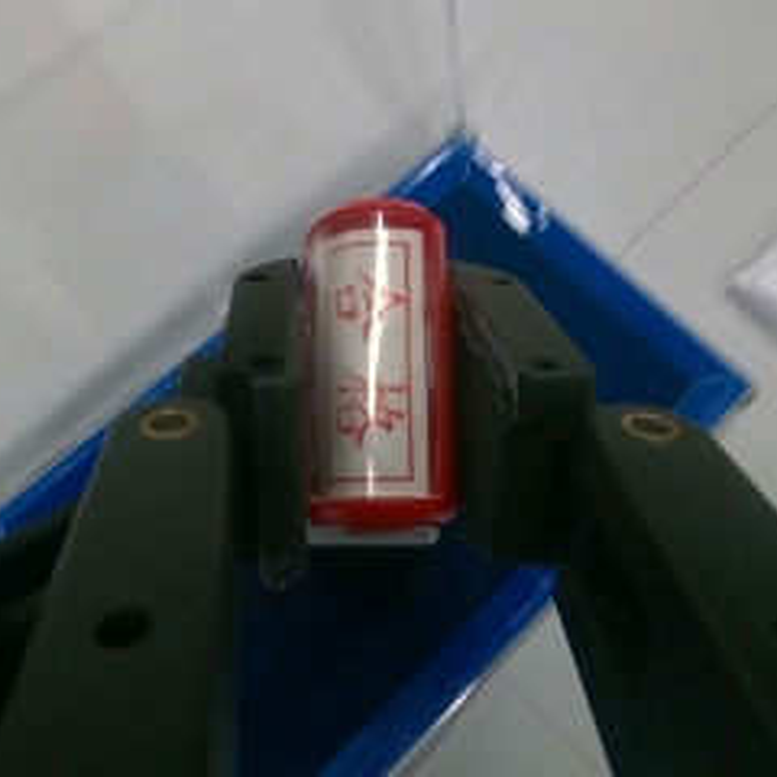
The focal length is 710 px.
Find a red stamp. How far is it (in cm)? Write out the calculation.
Pixel: (377, 367)
Edge pixels: (375, 199), (382, 529)
Apparent span = sqrt((382 - 375)^2 + (529 - 199)^2) = 330 px
Actual span: about 4.8 cm
Distance = focal length * actual span / apparent span = 710 * 4.8 / 330 = 10.3 cm
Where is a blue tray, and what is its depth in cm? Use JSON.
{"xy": [642, 348], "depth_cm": 14.6}
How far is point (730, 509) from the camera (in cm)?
6.6
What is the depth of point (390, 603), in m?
0.13
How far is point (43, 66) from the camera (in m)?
0.19
